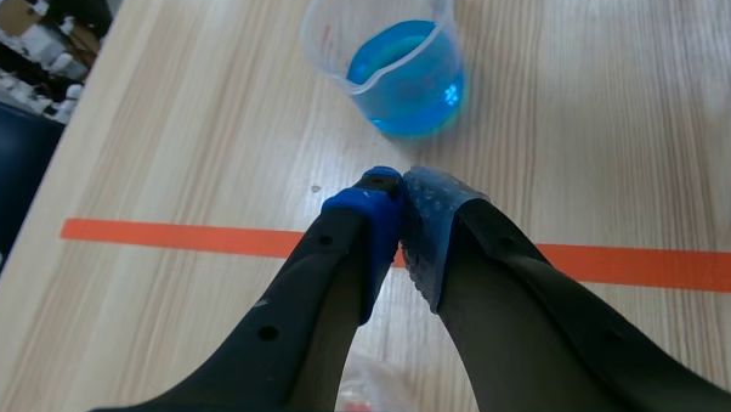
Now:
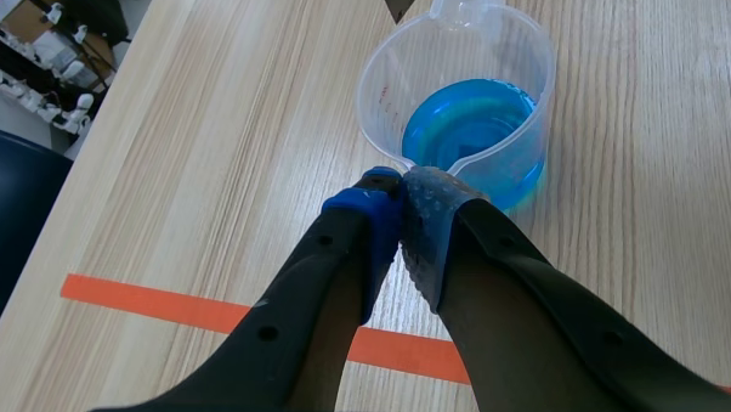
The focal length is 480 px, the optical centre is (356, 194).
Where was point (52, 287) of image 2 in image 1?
[52, 231]
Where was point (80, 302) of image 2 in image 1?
[78, 240]
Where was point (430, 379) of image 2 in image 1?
hidden
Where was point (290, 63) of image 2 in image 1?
[258, 25]
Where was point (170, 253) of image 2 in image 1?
[156, 192]
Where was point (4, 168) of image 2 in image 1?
[3, 134]
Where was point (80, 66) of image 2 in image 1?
[69, 58]
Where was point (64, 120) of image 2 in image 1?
[55, 111]
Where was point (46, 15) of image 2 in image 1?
[33, 7]
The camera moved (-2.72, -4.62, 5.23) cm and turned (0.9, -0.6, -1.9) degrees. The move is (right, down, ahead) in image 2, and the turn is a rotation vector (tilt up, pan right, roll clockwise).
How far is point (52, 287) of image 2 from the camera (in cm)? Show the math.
In image 1: (52, 231)
Lens distortion: small
Without the rotation = (52, 231) rotated by (-0.9, 0.6, 1.9) degrees = (57, 228)
Shift in y = 228 - 287 = -59 px
Pixels from centre = 228 - 194 = 34 px
Depth = (focal length · move down - pixels from centre · move ahead) / shift = (480 · (-4.62) - 34 · 5.23) / (-59) = (-2217.6 - 177.82) / (-59) = -2395.42 / (-59) = 40.6 cm
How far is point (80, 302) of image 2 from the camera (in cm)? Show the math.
In image 1: (78, 240)
Lens distortion: small
Without the rotation = (78, 240) rotated by (-0.9, 0.6, 1.9) degrees = (83, 238)
Shift in y = 238 - 302 = -64 px
Pixels from centre = 238 - 194 = 44 px
Depth = (focal length · move down - pixels from centre · move ahead) / shift = (480 · (-4.62) - 44 · 5.23) / (-64) = (-2217.6 - 230.12) / (-64) = -2447.72 / (-64) = 38.2 cm
